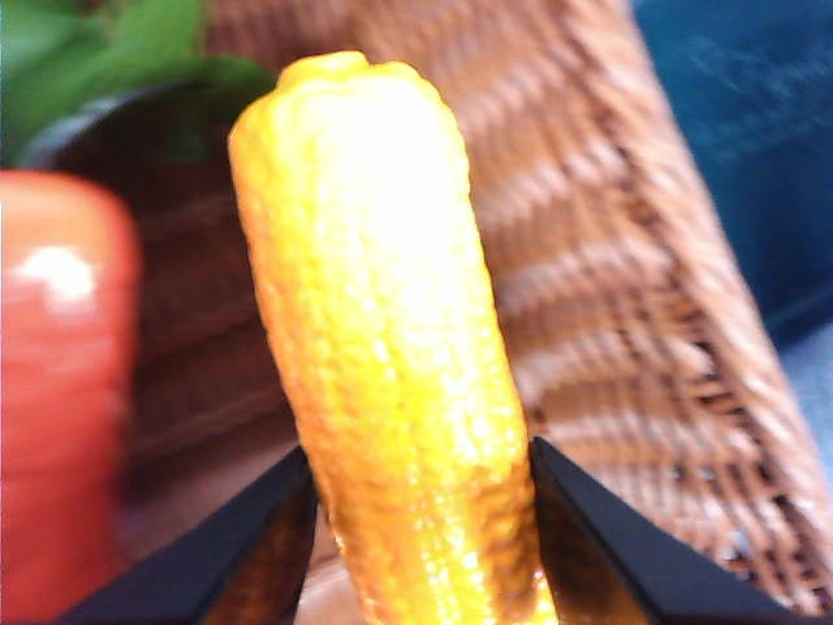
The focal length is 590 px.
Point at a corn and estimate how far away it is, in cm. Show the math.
Position in the image: (384, 352)
Opposite edges: (280, 374), (498, 326)
Span in the image = sqrt((498 - 280)^2 + (374 - 326)^2) = 223 px
Real span ≈ 3.9 cm
Distance from the camera = focal length * real span / span in the image = 590 * 3.9 / 223 = 10.3 cm
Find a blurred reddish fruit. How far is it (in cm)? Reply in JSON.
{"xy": [59, 391], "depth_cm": 9.8}
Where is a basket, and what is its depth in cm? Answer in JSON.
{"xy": [612, 300], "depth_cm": 13.1}
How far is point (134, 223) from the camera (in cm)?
13.7
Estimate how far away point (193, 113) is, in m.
0.126
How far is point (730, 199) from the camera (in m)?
0.204
